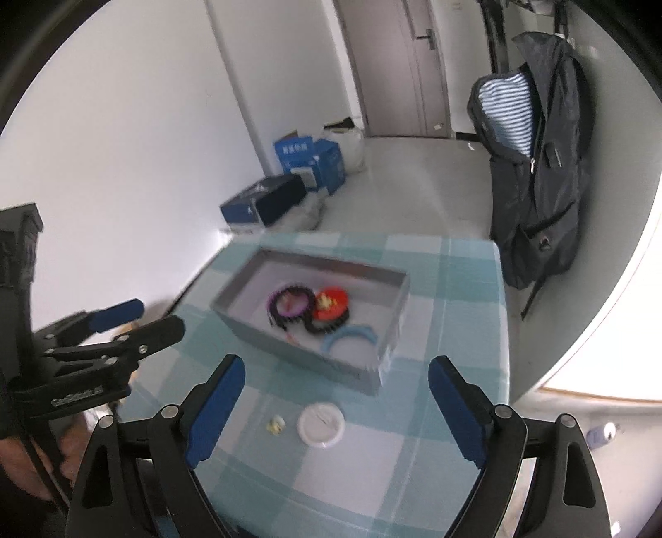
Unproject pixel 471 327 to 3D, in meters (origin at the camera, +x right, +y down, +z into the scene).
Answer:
(0.132, 0.040, 0.226)

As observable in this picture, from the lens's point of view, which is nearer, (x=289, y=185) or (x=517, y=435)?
(x=517, y=435)

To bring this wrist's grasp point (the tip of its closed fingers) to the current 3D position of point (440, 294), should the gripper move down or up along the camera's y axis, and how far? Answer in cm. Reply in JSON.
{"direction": "up", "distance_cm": 2.9}

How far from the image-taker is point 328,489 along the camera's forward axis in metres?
0.16

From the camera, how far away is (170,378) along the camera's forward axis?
26.2 centimetres

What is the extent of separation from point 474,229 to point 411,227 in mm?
283

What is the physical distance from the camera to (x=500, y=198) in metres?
0.35

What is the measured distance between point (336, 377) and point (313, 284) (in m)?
0.12

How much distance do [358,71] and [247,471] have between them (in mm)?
2673

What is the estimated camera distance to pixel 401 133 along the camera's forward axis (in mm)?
2070

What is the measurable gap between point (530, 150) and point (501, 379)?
0.34 m

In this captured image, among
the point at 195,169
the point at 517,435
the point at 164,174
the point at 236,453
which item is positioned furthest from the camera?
the point at 195,169

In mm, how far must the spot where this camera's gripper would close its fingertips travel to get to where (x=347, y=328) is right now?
118

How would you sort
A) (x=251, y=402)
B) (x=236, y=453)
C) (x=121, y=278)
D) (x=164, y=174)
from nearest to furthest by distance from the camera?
(x=236, y=453) < (x=251, y=402) < (x=121, y=278) < (x=164, y=174)

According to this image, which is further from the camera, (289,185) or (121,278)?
(289,185)

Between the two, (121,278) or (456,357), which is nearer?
(456,357)

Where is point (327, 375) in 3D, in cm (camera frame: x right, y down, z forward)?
(-0.9, 7.8, 21.6)

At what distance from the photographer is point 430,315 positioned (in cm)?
24.9

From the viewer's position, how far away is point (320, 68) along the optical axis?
1457 mm

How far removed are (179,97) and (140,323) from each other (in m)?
0.97

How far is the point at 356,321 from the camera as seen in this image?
0.26m

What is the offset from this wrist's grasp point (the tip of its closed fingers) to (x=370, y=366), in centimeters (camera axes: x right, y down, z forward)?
(2.1, 1.7, 3.6)

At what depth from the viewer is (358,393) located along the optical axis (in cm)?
21.3

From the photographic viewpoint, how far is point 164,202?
0.83 m

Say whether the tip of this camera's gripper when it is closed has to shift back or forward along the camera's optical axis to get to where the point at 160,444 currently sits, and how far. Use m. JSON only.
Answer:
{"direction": "back", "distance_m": 0.081}

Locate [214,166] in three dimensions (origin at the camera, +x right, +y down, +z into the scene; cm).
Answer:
(-57.5, -56.1, 99.2)

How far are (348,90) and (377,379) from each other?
253.1cm
